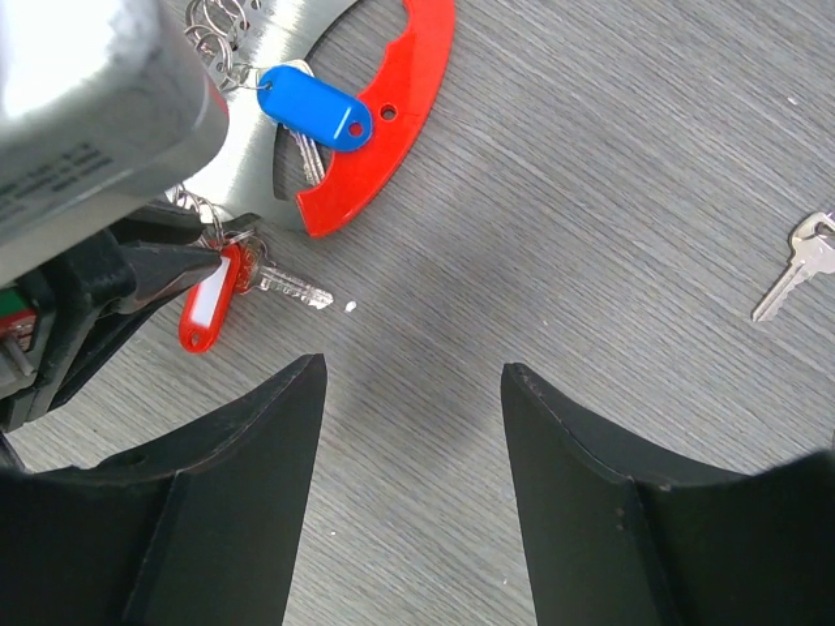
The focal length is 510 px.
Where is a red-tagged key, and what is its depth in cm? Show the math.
Position in the image: (206, 305)
Opposite edges: (191, 351), (228, 245)
Size in pixels = sqrt((228 - 191)^2 + (351 - 245)^2) = 112 px
Real size ≈ 4.5 cm
Depth = focal length * real size / size in pixels = 510 * 4.5 / 112 = 20.5 cm
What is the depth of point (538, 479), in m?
0.106
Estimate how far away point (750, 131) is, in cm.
21.3
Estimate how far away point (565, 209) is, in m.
0.214
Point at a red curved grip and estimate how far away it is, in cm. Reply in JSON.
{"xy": [401, 91], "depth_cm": 20.9}
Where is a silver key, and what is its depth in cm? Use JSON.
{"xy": [813, 254], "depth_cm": 21.3}
